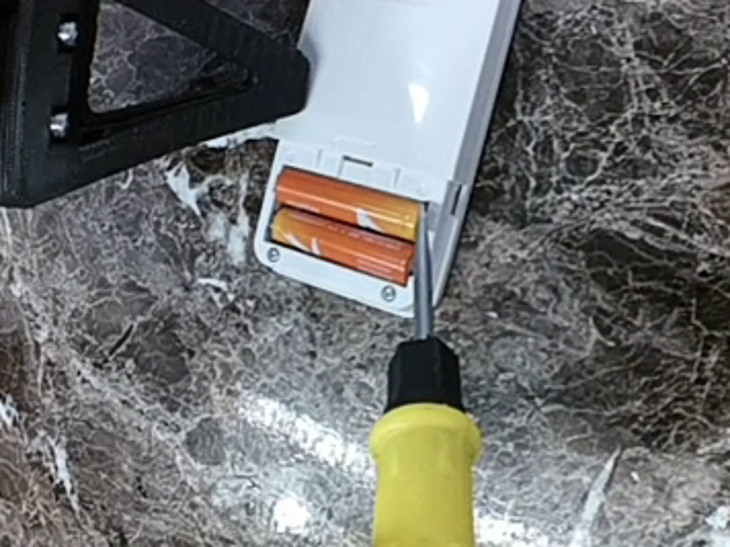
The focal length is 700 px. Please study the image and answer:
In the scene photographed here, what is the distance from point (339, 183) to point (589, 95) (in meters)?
0.067

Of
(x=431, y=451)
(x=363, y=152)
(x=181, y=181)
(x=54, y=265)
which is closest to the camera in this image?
(x=431, y=451)

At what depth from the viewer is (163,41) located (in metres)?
0.230

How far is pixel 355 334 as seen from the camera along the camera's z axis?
193 millimetres

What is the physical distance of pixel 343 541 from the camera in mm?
194

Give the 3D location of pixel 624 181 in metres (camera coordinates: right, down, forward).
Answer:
(0.062, -0.022, 0.160)

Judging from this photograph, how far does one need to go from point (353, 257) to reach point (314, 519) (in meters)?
0.081

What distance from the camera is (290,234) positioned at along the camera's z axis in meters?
0.185

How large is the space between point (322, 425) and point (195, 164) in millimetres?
92

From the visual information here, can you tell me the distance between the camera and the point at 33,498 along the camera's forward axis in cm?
26.2

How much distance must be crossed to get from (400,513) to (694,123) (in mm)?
115

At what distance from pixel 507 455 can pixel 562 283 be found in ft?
0.151

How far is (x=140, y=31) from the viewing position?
23.5cm

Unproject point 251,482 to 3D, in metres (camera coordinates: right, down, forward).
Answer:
(-0.036, 0.064, 0.209)

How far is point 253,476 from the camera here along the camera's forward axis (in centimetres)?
20.9

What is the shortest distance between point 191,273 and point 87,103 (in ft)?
0.220

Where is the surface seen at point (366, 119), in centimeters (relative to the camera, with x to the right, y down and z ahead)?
(0.0, -3.9, 17.4)

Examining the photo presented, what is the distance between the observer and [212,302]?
8.52 inches

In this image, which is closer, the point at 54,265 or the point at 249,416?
the point at 249,416

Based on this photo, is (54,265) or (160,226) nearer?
(160,226)

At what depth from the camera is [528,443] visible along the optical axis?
17.0 cm

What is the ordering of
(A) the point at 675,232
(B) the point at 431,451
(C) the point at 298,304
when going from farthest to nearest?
(C) the point at 298,304 > (A) the point at 675,232 > (B) the point at 431,451

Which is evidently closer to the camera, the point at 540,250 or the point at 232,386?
the point at 540,250
